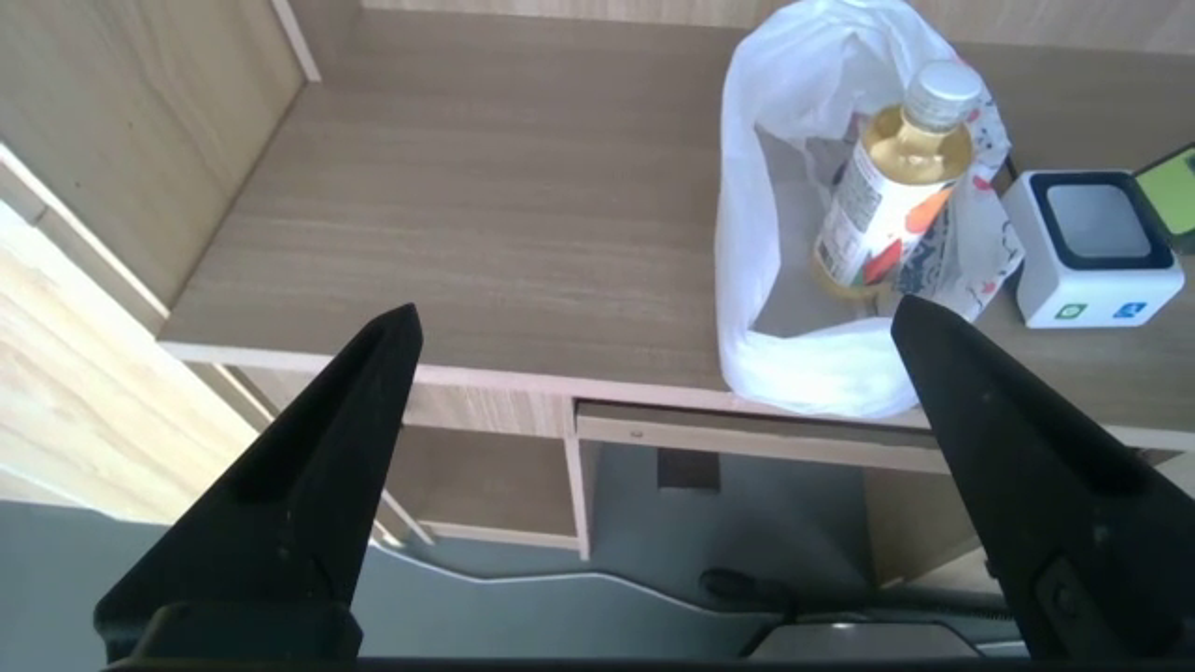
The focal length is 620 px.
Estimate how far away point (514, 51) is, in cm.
64.7
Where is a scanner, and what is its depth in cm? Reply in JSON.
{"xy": [1102, 262], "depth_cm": 43.3}
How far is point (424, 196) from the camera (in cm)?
53.0
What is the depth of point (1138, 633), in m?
0.071
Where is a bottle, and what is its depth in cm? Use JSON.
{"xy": [887, 178], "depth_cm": 38.4}
